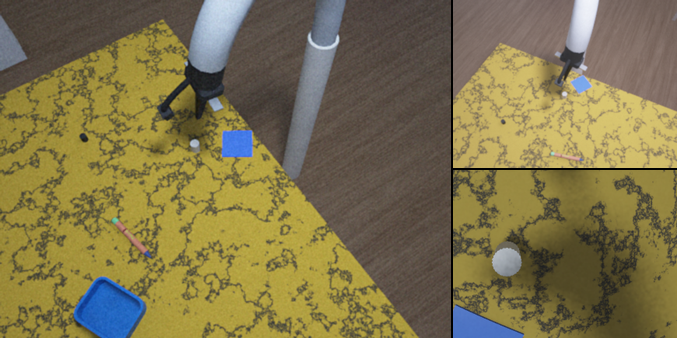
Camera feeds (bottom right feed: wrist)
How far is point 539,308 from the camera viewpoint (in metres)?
0.203

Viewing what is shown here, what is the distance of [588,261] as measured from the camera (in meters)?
0.204

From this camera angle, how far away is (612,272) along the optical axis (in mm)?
214

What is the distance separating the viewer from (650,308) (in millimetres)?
240

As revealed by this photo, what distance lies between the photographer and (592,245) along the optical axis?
0.660 feet

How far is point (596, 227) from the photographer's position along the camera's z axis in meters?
0.198

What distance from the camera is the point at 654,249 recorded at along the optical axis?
22.1cm

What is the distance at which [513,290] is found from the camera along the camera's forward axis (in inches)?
7.55

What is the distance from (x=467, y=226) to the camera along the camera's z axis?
168 millimetres
